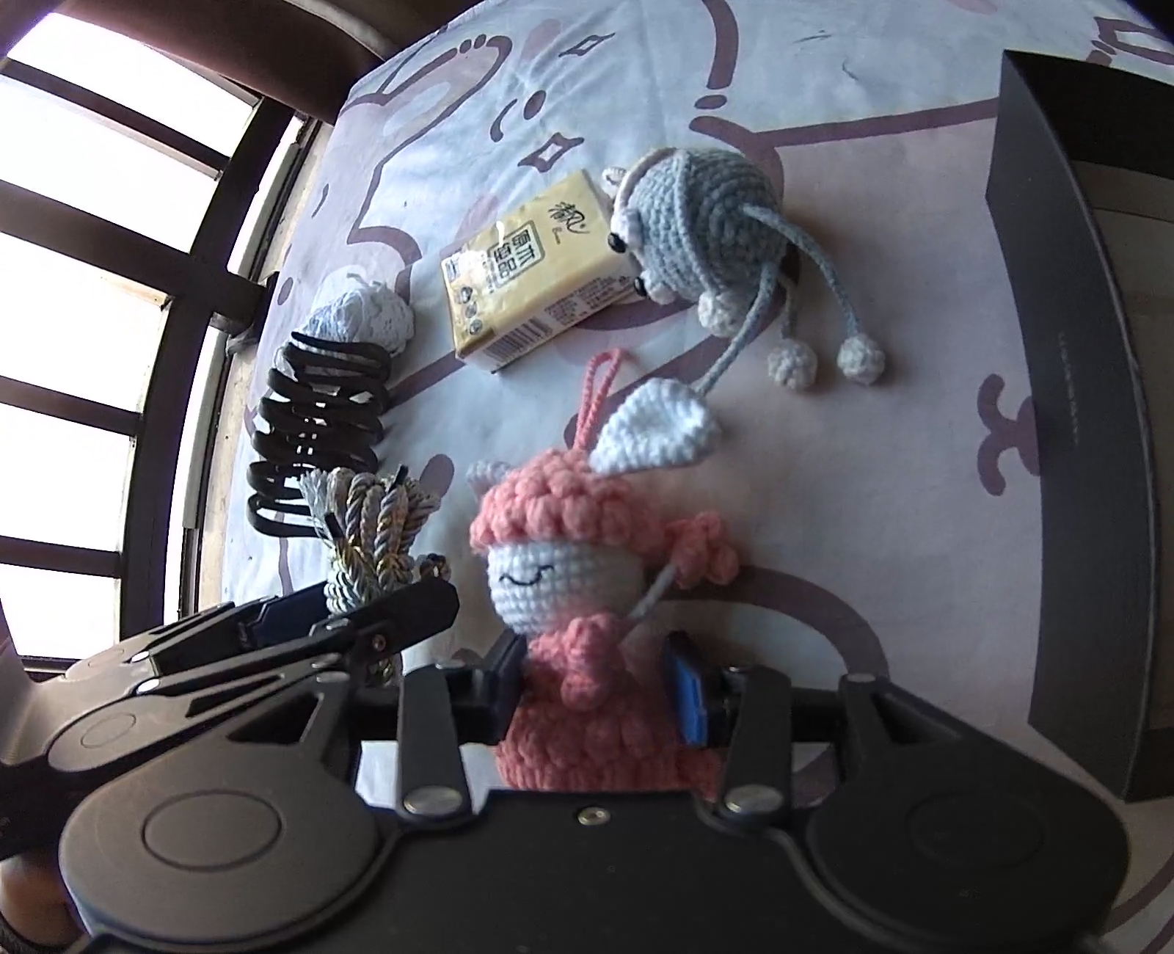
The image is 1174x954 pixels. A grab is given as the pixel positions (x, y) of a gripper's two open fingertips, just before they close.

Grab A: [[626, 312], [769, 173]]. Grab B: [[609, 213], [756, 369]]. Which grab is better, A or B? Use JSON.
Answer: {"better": "A", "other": "blocked"}

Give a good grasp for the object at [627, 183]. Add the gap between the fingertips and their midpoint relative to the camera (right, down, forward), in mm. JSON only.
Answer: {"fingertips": [[613, 336], [836, 213]], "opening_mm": 82, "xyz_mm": [39, -73, 152]}

